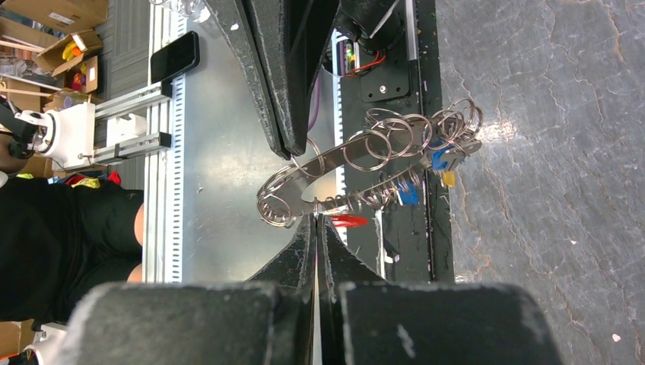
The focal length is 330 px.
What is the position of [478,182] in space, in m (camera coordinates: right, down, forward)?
(0.194, 0.000, 0.402)

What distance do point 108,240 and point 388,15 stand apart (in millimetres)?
844

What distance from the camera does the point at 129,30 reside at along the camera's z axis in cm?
220.5

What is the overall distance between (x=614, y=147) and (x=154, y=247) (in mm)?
756

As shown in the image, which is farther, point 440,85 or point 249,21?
point 440,85

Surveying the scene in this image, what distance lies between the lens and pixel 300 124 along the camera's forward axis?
0.132 m

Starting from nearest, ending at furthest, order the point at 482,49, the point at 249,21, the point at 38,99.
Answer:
the point at 249,21 → the point at 482,49 → the point at 38,99

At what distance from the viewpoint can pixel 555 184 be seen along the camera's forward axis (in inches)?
14.33

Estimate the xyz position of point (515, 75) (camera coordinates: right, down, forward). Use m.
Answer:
(0.234, -0.130, 0.392)

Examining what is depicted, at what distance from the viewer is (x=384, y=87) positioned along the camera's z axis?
457 millimetres

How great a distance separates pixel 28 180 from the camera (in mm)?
866

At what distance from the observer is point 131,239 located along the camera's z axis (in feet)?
2.662

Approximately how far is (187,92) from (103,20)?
2.373 metres

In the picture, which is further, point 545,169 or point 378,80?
point 378,80

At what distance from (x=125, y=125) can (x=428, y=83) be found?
67.8cm

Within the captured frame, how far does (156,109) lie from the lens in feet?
2.342

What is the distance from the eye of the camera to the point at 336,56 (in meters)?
0.510

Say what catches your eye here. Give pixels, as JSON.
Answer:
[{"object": "red-tagged key", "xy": [350, 221]}, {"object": "yellow tag", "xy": [449, 179]}]
